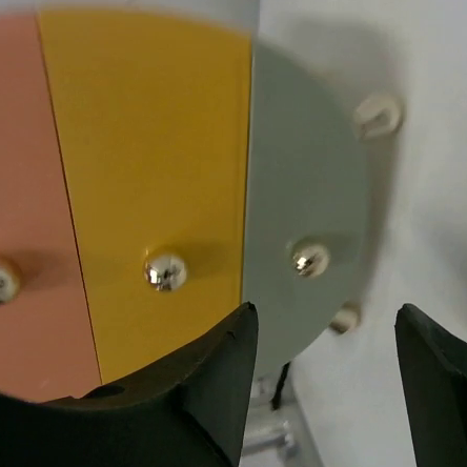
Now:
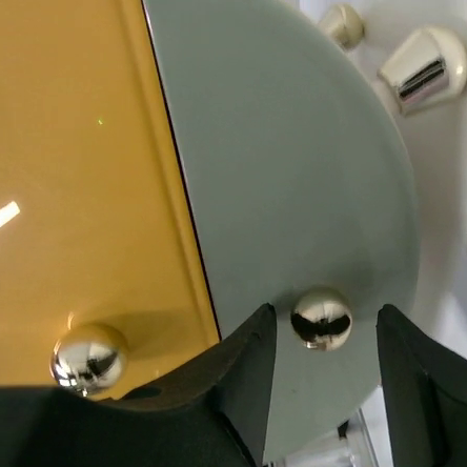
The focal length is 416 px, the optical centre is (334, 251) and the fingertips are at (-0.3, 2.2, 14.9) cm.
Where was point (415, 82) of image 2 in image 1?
[371, 122]
